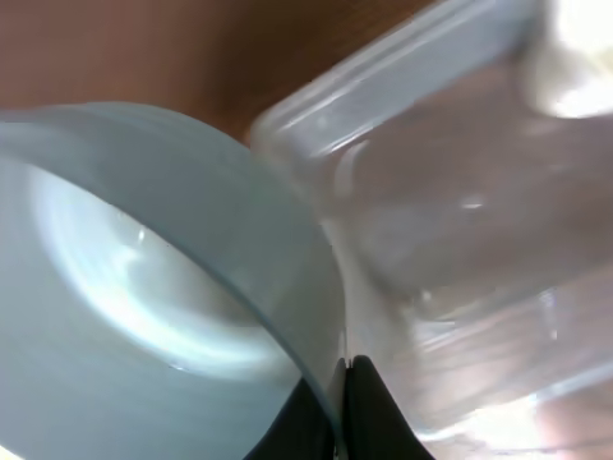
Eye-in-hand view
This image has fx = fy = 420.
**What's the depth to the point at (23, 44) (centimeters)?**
36.3 centimeters

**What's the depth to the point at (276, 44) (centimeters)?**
31.1 centimeters

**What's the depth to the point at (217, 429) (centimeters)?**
12.4 centimeters

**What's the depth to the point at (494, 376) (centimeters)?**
28.3 centimeters

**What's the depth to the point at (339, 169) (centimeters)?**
30.3 centimeters

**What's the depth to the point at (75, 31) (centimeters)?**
35.1 centimeters

